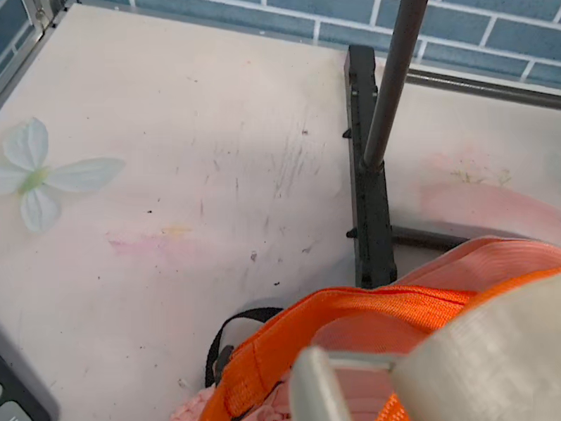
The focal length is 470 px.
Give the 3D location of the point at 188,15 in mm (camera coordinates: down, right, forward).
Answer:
(-196, -98, 515)

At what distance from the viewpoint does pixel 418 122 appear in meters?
0.460

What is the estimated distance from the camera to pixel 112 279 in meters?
0.348

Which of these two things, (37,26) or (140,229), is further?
(37,26)

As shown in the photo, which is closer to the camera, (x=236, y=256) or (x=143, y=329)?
(x=143, y=329)

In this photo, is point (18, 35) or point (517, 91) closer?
point (517, 91)

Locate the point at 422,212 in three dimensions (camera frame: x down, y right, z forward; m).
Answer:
(0.003, 0.123, 0.398)

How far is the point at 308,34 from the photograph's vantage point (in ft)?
1.689

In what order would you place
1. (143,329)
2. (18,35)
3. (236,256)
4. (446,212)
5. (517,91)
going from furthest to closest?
(18,35), (517,91), (446,212), (236,256), (143,329)

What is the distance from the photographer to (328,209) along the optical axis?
0.393 metres

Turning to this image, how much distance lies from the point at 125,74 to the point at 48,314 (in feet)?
0.767

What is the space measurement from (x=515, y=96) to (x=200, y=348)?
0.395 meters

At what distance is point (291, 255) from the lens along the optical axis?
366 millimetres

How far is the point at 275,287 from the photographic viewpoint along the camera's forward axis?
0.351m

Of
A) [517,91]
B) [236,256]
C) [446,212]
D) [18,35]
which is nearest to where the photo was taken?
[236,256]

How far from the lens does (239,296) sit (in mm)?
345

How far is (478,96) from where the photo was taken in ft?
1.595

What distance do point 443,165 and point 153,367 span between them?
0.957 feet

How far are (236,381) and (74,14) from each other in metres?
0.441

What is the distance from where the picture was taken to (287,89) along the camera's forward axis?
476 millimetres

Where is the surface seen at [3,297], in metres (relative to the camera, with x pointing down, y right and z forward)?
(0.054, -0.185, 0.336)

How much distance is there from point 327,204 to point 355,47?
19.2 centimetres

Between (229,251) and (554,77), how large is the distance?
1.389ft
